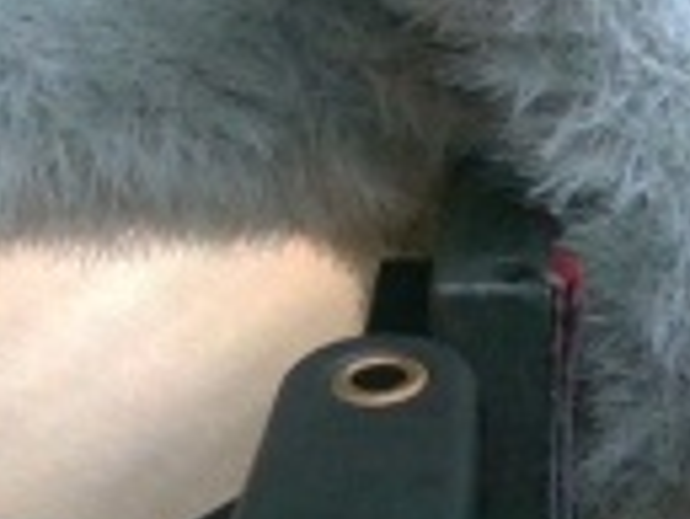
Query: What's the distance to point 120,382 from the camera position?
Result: It's 251 mm away.
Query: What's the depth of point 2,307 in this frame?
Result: Point 2,307 sits about 254 mm away.
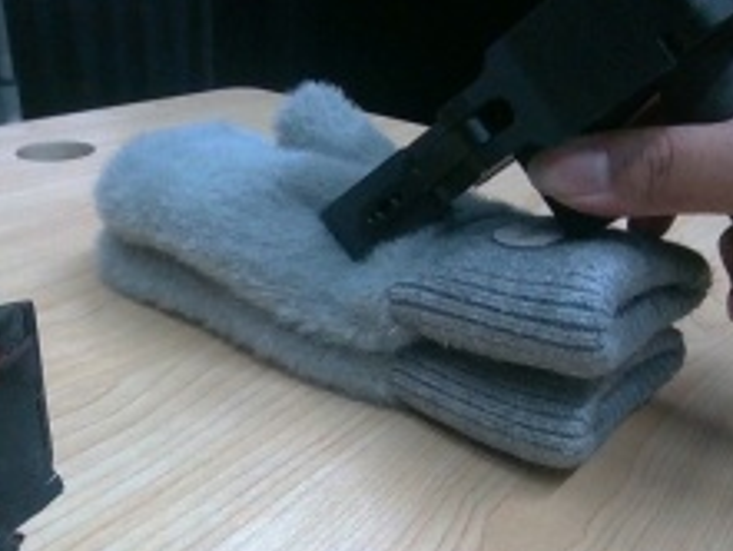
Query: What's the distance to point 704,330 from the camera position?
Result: It's 295 mm away.
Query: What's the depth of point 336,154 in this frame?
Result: Point 336,154 sits about 262 mm away.
